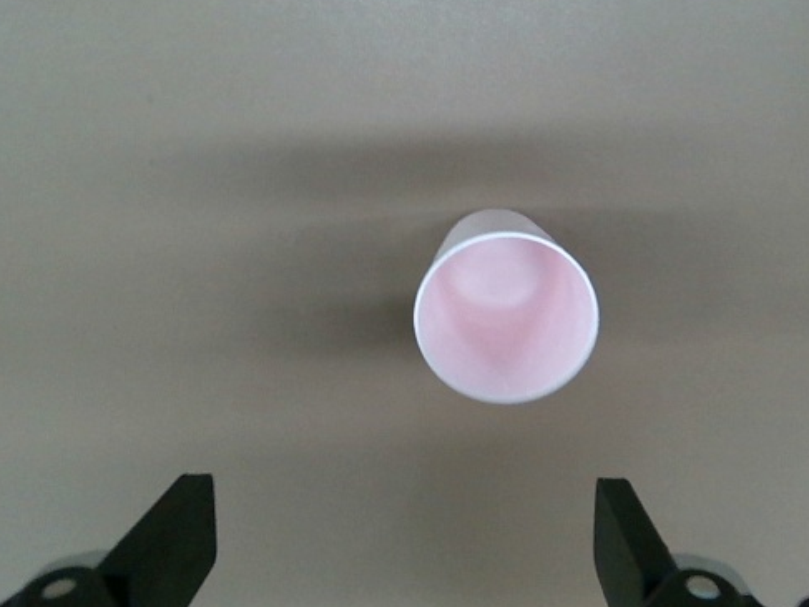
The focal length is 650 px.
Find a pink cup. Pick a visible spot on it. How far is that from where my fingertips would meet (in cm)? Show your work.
Where the fingertips would meet: pixel (408, 492), depth ≈ 16.4 cm
Pink cup: pixel (504, 306), depth ≈ 34.4 cm
Forward = object depth - fingertip depth = 34.4 - 16.4 = 18.0 cm
Right of the fingertips ≈ 4.0 cm
Down from the fingertips ≈ -3.1 cm
Distance = √(forward² + right² + down²) = √(18.0² + 4.0² + (-3.1)²) = 18.7 cm
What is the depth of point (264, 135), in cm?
32.1
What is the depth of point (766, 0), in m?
0.304
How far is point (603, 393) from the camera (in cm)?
36.8
